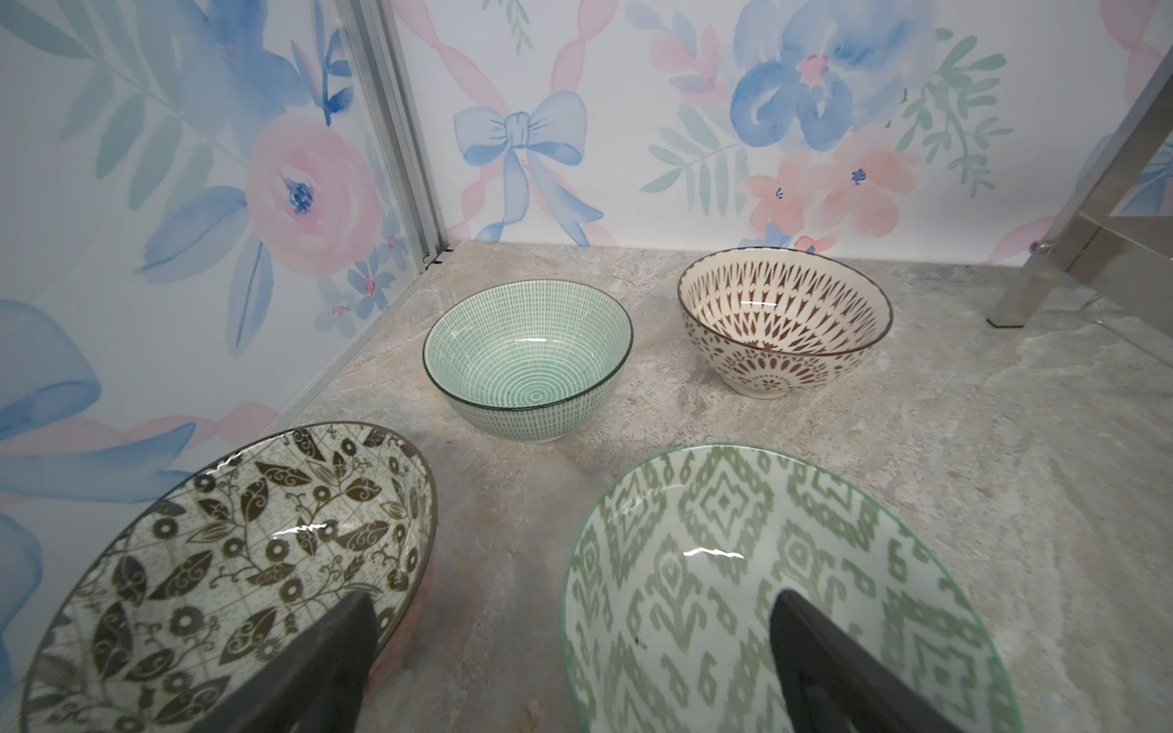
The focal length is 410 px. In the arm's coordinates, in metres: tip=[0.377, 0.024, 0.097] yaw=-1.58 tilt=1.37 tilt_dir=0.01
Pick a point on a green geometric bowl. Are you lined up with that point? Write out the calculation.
Green geometric bowl: pixel (527, 349)
Spot straight below the gripper: (580, 663)
Error right in the picture ≈ -0.034 m
Error up in the picture ≈ 0.176 m
Picture right, in the arm's axes = (cos(yaw), sin(yaw)) = (cos(-1.58), sin(-1.58)) = (-0.009, -1.000)
Picture up, in the arm's axes = (-sin(yaw), cos(yaw)) = (1.000, -0.009)
Move = error right × picture right + error up × picture up = -0.034 × (-0.009, -1.000) + 0.176 × (1.000, -0.009) = (0.176, 0.032) m
Goal = tip + move = (0.377, 0.024) + (0.176, 0.032) = (0.553, 0.056) m
Length of the move = √(0.176² + 0.032²) = 0.179 m
Lined up (within 0.02 m)? 0.179 ≥ 0.02, so no
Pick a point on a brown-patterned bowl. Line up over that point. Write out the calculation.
Brown-patterned bowl: pixel (788, 316)
Spot straight below the gripper: (580, 663)
Error right in the picture ≈ 0.144 m
Error up in the picture ≈ 0.201 m
Picture right, in the arm's axes = (cos(yaw), sin(yaw)) = (cos(-1.58), sin(-1.58)) = (-0.009, -1.000)
Picture up, in the arm's axes = (-sin(yaw), cos(yaw)) = (1.000, -0.009)
Move = error right × picture right + error up × picture up = 0.144 × (-0.009, -1.000) + 0.201 × (1.000, -0.009) = (0.200, -0.146) m
Goal = tip + move = (0.377, 0.024) + (0.200, -0.146) = (0.577, -0.122) m
Length of the move = √(0.200² + (-0.146)²) = 0.248 m
Lined up to begin with (within 0.02 m)? 0.248 ≥ 0.02, so no
